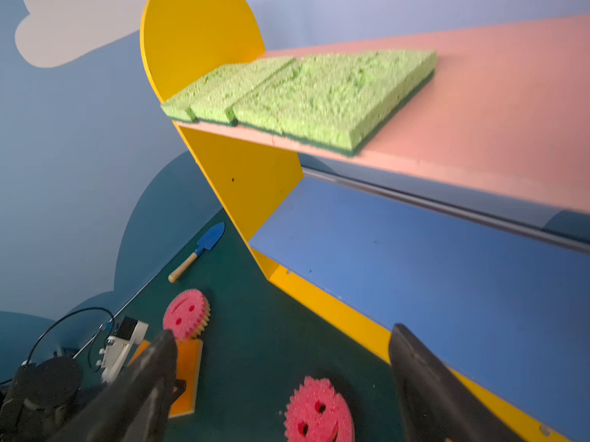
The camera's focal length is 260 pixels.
If a tool sits on the right side of the pink sponge at <317, 415> in the camera's view and pushes it sideways, will the pink sponge at <317, 415> move away from the gripper? Answer in JSON. Answer: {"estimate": "no"}
Which direction, left or right, do you sweep the pink sponge at <317, 415> to get it closer to the gripper, as the camera sees it? Answer in JSON. Answer: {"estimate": "left"}
